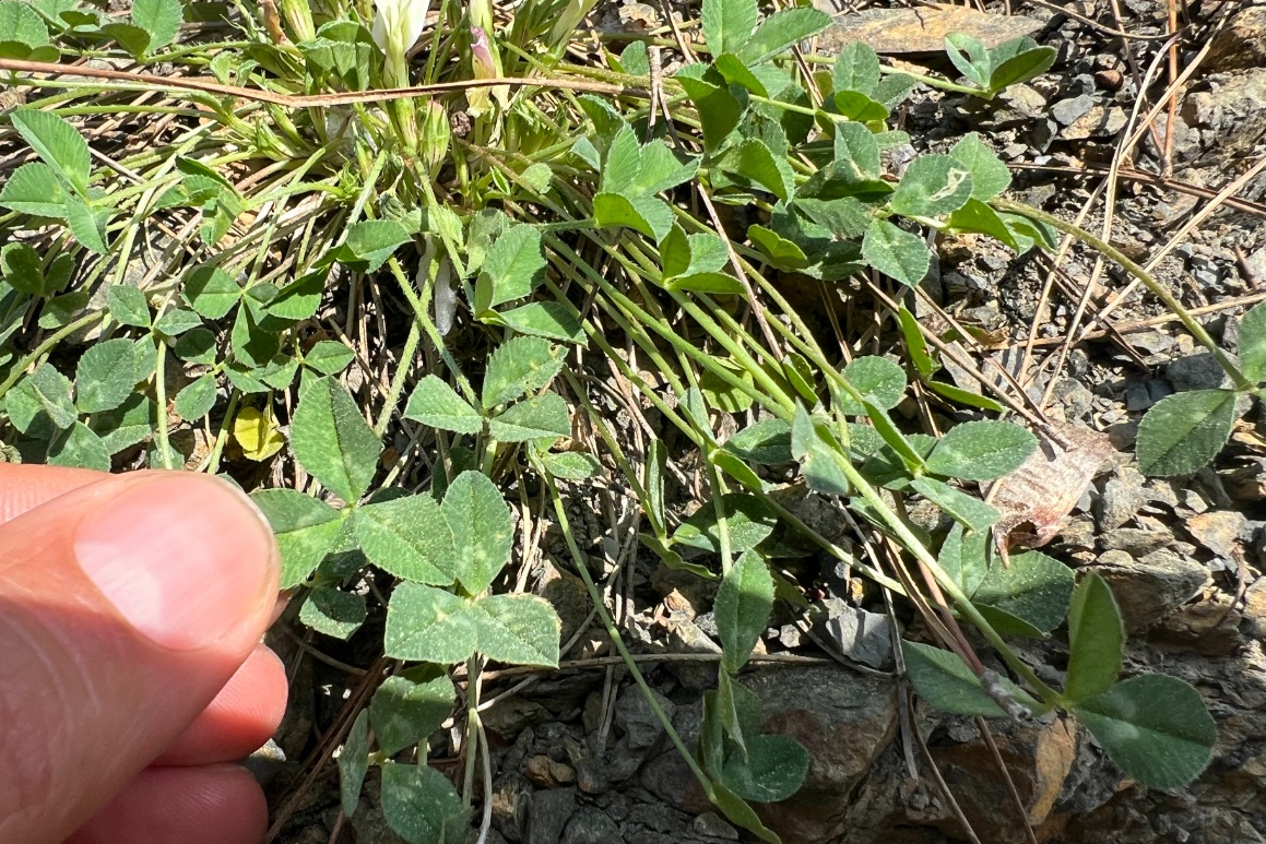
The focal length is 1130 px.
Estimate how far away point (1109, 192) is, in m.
0.16
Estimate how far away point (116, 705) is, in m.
0.11
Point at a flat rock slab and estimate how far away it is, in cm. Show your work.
Pixel: (925, 28)
Opposite edges: (816, 39), (1045, 23)
Apparent size = sqrt((1045 - 816)^2 + (39 - 23)^2) = 230 px
True size: about 3.7 cm
Distance from the camera = focal length * true size / apparent size = 1130 * 3.7 / 230 = 18.2 cm
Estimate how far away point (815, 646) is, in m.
0.13
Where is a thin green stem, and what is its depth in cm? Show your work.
Pixel: (1140, 276)
Opposite edges: (1001, 198), (1255, 384)
Apparent size = sqrt((1255 - 1001)^2 + (384 - 198)^2) = 315 px
True size: about 3.5 cm
Distance from the camera = focal length * true size / apparent size = 1130 * 3.5 / 315 = 12.6 cm
